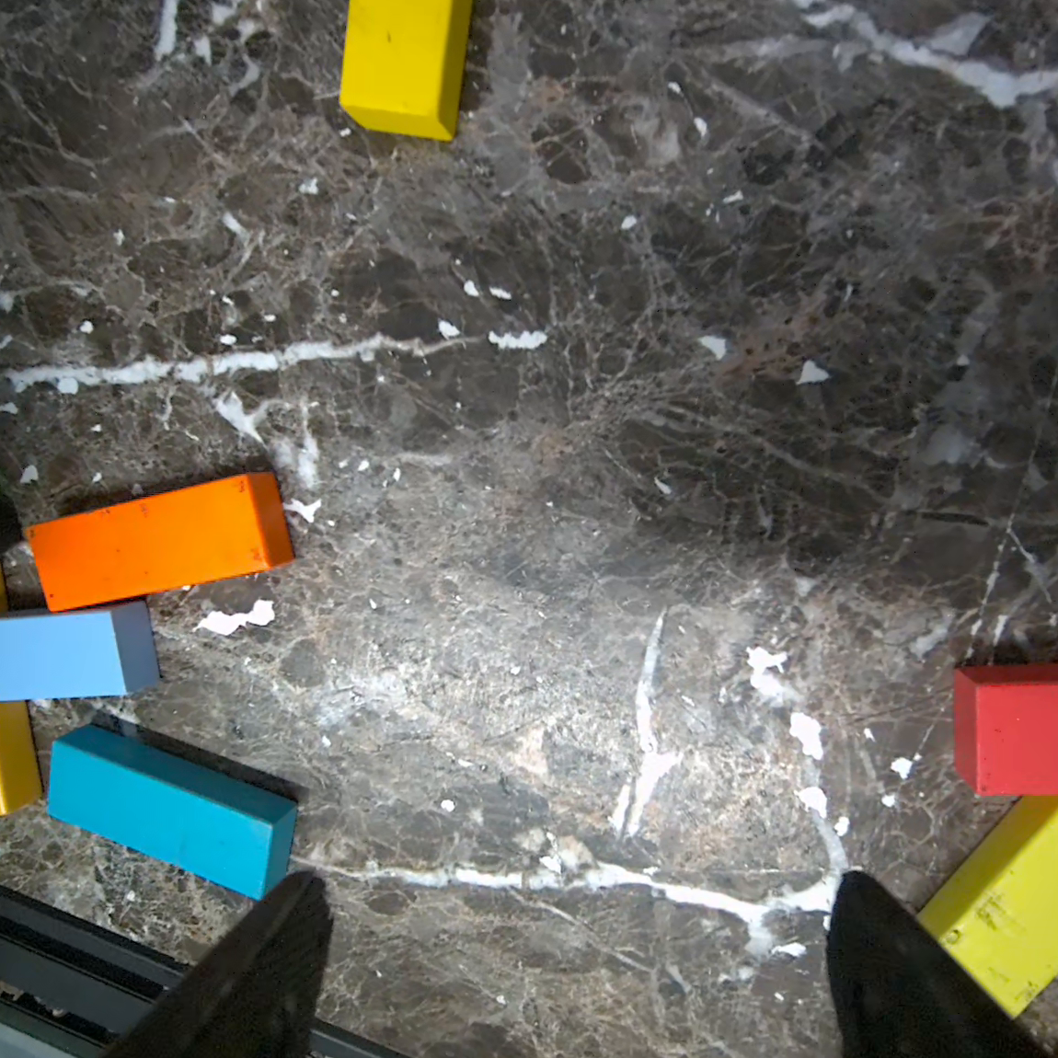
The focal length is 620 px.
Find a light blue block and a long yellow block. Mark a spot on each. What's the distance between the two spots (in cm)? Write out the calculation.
Light blue block: pixel (135, 795), depth ≈ 22.1 cm
Long yellow block: pixel (406, 13), depth ≈ 16.5 cm
Offset across the image ≈ 24.3 cm
Depth offset = 22.1 - 16.5 = 5.6 cm
Distance = sqrt(offset across the image^2 + depth offset^2) = sqrt(24.3^2 + 5.6^2) = 24.9 cm
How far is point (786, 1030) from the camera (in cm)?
20.3
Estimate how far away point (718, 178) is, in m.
0.171
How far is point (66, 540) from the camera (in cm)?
21.1
